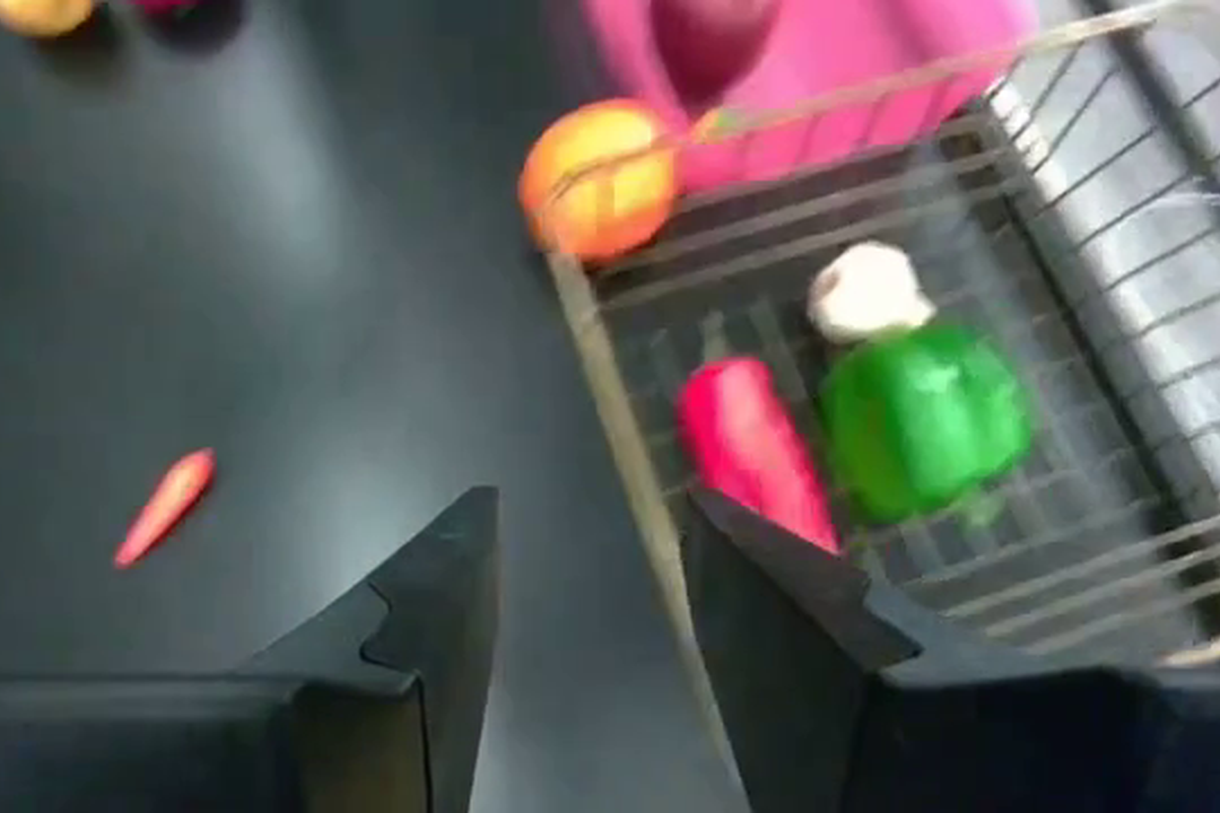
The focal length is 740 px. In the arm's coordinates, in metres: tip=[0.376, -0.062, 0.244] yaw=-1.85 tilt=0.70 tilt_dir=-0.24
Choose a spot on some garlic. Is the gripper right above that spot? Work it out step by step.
Garlic: pixel (866, 296)
Going straight down, the gripper lands at: (579, 617)
Error right in the picture ≈ 0.137 m
Error up in the picture ≈ 0.143 m
Picture right, in the arm's axes = (cos(yaw), sin(yaw)) = (cos(-1.85), sin(-1.85)) = (-0.276, -0.961)
Picture up, in the arm's axes = (-sin(yaw), cos(yaw)) = (0.961, -0.276)
Move = error right * picture right + error up * picture up = 0.137 * (-0.276, -0.961) + 0.143 * (0.961, -0.276) = (0.100, -0.171) m
New position = tip + move = (0.376, -0.062) + (0.100, -0.171) = (0.476, -0.233) m
Length of the move = sqrt(0.100^2 + (-0.171)^2) = 0.198 m
Lined up (within 0.02 m)? 0.198 >= 0.02, so no
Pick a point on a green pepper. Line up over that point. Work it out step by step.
Green pepper: pixel (927, 409)
Going straight down, the gripper lands at: (579, 617)
Error right in the picture ≈ 0.139 m
Error up in the picture ≈ 0.076 m
Picture right, in the arm's axes = (cos(yaw), sin(yaw)) = (cos(-1.85), sin(-1.85)) = (-0.276, -0.961)
Picture up, in the arm's axes = (-sin(yaw), cos(yaw)) = (0.961, -0.276)
Move = error right * picture right + error up * picture up = 0.139 * (-0.276, -0.961) + 0.076 * (0.961, -0.276) = (0.035, -0.155) m
New position = tip + move = (0.376, -0.062) + (0.035, -0.155) = (0.411, -0.217) m
Length of the move = sqrt(0.035^2 + (-0.155)^2) = 0.159 m
Lined up already (within 0.02 m)? 0.159 >= 0.02, so no
